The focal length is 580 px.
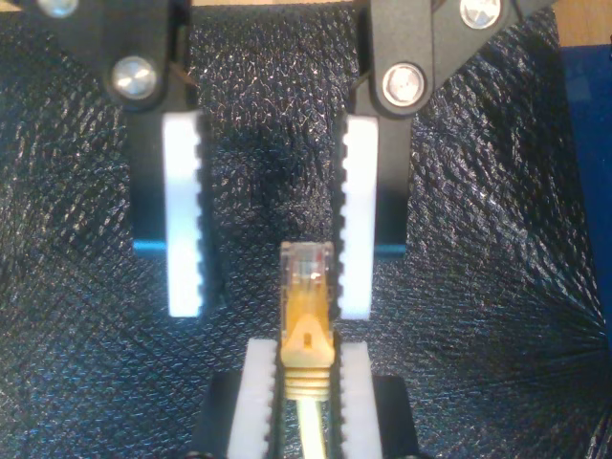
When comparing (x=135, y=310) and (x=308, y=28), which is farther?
(x=308, y=28)

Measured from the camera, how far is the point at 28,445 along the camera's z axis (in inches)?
16.79

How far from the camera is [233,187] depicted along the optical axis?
0.469 m

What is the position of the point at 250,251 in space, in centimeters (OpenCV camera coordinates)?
(-5.0, 2.0, 46.2)

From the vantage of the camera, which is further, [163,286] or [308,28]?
[308,28]

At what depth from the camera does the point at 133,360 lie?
44.2cm

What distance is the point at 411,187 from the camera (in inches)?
18.97

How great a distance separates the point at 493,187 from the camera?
1.597 feet

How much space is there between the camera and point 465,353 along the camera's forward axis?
1.513ft

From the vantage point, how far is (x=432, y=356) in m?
0.459

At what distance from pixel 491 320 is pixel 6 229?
386 mm

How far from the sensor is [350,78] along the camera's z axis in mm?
488

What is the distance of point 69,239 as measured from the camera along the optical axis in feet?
1.484

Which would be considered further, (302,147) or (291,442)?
(302,147)

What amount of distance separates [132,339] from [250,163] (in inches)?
6.49

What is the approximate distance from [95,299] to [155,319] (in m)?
0.048

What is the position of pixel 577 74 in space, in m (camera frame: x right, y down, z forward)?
(0.255, -0.147, 0.567)

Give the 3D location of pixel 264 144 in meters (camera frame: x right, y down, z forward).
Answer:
(-0.040, -0.067, 0.476)

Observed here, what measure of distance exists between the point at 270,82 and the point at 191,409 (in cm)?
26.6

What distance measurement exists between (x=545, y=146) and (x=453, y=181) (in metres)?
0.087

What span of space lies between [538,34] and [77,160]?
405mm
